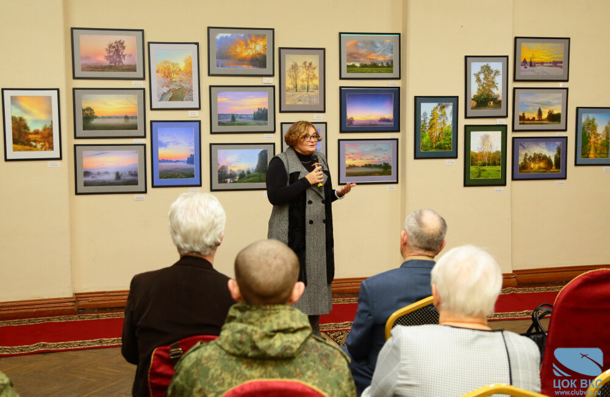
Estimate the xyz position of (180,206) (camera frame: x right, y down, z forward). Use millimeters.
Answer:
(-567, 38, 2602)

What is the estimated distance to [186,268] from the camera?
238 cm

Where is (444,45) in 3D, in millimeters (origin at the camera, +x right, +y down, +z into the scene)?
(1725, -1883, 7016)

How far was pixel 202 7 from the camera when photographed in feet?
21.8

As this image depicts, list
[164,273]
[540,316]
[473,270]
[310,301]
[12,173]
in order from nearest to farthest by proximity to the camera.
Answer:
[473,270], [164,273], [540,316], [310,301], [12,173]

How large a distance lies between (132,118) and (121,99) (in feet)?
0.83

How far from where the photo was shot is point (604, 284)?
243 cm

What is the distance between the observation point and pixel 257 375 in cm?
160

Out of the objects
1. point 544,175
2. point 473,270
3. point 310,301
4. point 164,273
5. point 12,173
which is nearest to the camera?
point 473,270

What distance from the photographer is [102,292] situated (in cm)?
659

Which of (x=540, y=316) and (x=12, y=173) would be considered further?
(x=12, y=173)

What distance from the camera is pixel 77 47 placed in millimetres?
6406

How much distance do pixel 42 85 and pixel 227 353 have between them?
5.56 m

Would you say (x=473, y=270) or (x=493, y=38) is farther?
(x=493, y=38)

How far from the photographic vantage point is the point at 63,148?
6320 mm

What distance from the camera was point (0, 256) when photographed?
20.4ft

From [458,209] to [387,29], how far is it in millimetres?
2422

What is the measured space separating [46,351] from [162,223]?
205cm

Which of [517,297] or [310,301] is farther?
[517,297]

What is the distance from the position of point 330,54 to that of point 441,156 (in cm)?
188

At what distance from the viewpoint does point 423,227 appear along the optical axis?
280 centimetres

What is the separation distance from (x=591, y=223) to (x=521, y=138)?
1.57 meters

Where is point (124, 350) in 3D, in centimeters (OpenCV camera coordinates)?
(-79, 66, 250)
